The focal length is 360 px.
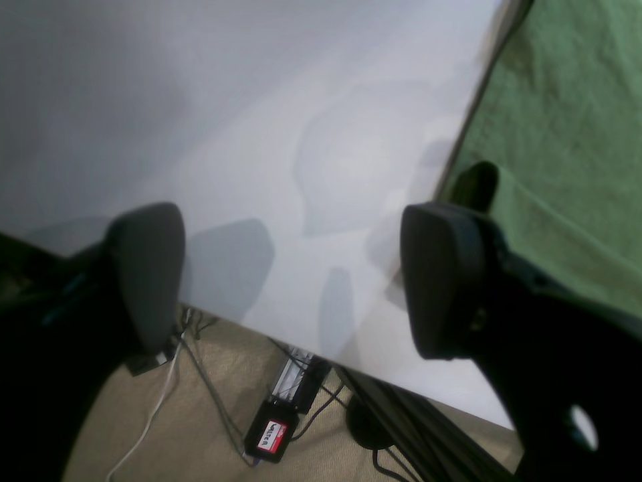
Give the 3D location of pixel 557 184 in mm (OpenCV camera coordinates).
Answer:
(145, -35, 232)

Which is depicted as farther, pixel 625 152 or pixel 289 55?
pixel 625 152

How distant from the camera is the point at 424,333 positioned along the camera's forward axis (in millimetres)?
90

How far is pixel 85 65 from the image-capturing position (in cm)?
13.9

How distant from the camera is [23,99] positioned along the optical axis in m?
0.133

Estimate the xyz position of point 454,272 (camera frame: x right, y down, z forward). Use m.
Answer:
(0.028, 0.007, 0.077)

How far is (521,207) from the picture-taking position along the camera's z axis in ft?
0.736

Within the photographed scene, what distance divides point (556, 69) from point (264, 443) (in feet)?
3.202

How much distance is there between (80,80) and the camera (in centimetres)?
13.9

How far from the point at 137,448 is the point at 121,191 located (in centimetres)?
104.0

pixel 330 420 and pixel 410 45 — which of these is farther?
pixel 330 420

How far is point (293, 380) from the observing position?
3.126ft

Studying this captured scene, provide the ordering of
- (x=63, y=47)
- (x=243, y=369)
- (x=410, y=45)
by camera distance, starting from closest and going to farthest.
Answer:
(x=63, y=47) → (x=410, y=45) → (x=243, y=369)

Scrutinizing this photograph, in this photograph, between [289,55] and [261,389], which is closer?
[289,55]

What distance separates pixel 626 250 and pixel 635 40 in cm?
13.5

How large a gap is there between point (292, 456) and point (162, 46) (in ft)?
3.733

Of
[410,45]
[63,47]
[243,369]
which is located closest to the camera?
[63,47]

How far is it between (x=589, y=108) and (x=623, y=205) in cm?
7.1

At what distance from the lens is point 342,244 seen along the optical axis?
18.7 centimetres

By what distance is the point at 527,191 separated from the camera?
222mm

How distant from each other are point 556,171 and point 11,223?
0.285 m

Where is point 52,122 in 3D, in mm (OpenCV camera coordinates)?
(-106, -47, 137)

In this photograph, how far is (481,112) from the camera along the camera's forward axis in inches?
8.12
